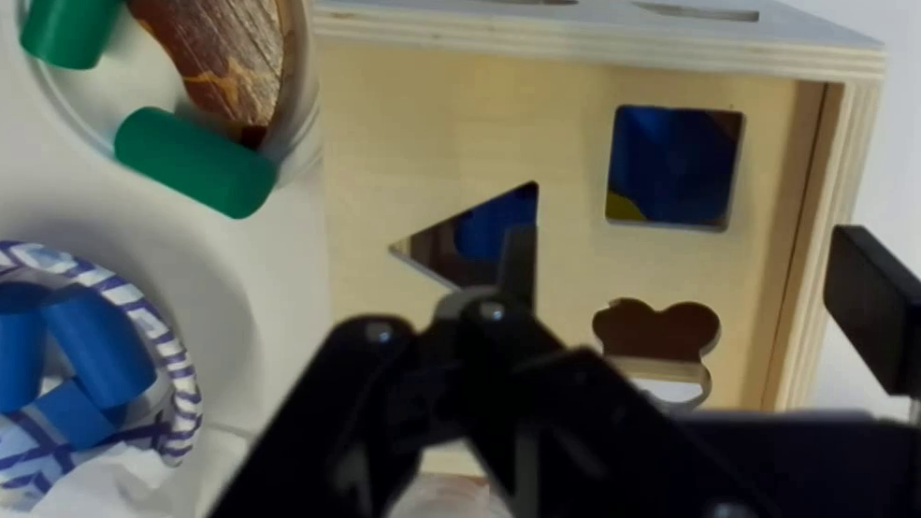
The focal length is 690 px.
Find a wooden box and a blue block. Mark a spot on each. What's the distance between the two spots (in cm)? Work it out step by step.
Wooden box: pixel (481, 65), depth ~ 16.9 cm
Blue block: pixel (7, 323), depth ~ 33.1 cm
Gap across the image ~ 26.3 cm
Depth gap = 33.1 - 16.9 = 16.2 cm
Straight-line distance = sqrt(gap across the image**2 + depth gap**2) = sqrt(26.3**2 + 16.2**2) = 30.9 cm
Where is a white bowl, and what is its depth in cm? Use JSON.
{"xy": [94, 95], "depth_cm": 31.2}
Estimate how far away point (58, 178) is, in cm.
33.1
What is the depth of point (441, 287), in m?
0.20
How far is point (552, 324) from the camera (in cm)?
19.5
